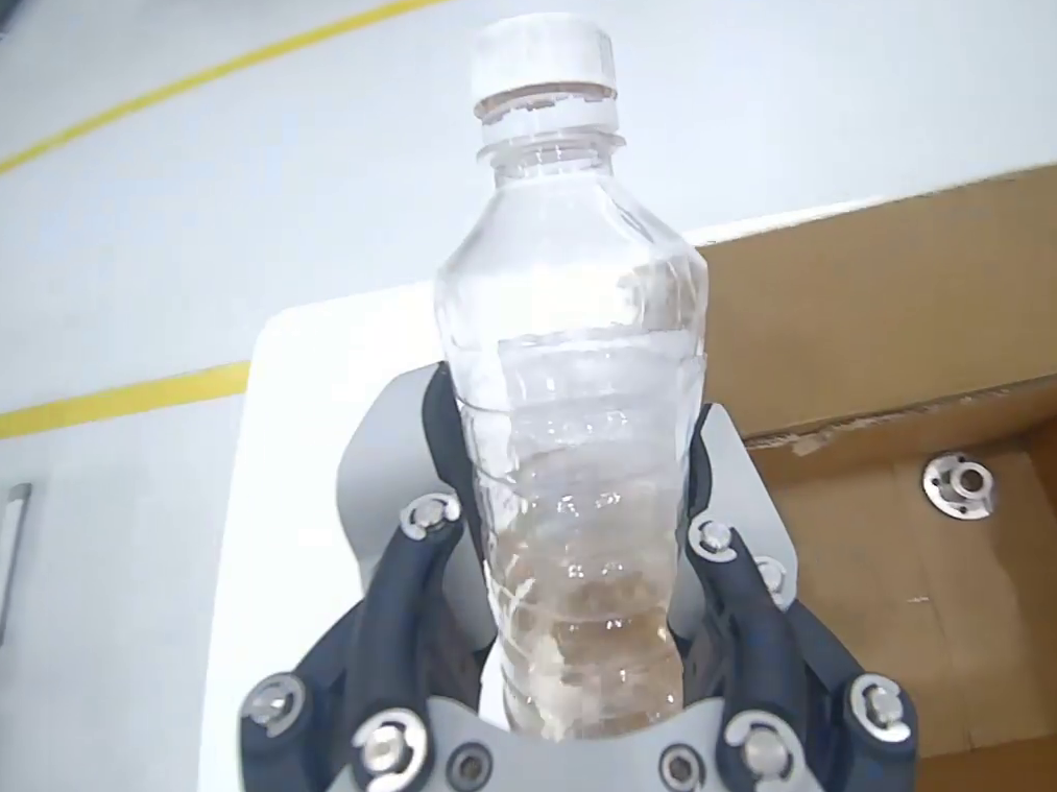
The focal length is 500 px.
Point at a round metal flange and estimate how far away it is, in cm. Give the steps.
Position in the image: (959, 485)
Edge pixels: (922, 487), (994, 487)
Apparent size = 994 - 922 = 72 px
Physical size ≈ 5.9 cm
Depth = focal length × physical size / apparent size = 500 × 5.9 / 72 = 41.0 cm
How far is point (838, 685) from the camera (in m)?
0.076
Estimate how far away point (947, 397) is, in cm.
26.8
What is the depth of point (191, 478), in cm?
132.9
